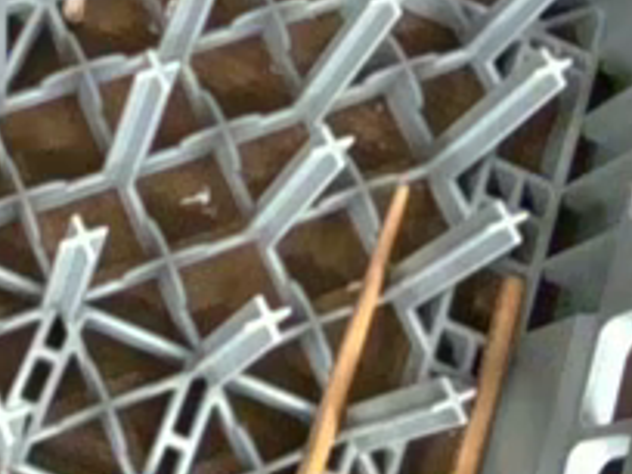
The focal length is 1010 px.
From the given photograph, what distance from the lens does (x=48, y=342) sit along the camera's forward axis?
32.6 centimetres

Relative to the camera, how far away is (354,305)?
1.189 ft

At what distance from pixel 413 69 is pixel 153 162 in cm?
11.1

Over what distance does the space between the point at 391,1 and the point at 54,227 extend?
134mm

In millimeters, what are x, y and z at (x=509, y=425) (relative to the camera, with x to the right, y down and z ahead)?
(61, 63, 351)

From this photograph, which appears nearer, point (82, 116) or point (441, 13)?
point (82, 116)

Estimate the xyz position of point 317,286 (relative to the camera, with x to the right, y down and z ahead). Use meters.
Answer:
(-0.001, 0.018, 0.368)

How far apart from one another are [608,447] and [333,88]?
146 mm

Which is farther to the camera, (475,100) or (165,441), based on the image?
(475,100)

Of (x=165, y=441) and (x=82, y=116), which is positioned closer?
(x=165, y=441)

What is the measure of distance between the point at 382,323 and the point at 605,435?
0.090m

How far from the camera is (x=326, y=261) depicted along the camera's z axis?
37.2cm

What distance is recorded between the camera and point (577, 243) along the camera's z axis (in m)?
0.390

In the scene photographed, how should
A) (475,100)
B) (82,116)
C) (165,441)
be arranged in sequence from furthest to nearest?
(475,100) > (82,116) > (165,441)

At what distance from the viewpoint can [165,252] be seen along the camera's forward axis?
347 millimetres

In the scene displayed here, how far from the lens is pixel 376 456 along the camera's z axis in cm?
35.1

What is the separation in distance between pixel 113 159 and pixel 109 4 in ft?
0.246

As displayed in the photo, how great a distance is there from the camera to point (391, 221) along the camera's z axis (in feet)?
1.243

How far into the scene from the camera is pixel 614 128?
39.4 centimetres

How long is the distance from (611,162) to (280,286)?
12.4 cm

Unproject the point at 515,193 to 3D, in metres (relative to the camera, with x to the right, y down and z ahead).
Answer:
(0.072, -0.016, 0.397)

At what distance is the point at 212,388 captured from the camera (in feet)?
1.097

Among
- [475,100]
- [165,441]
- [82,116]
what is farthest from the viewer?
[475,100]
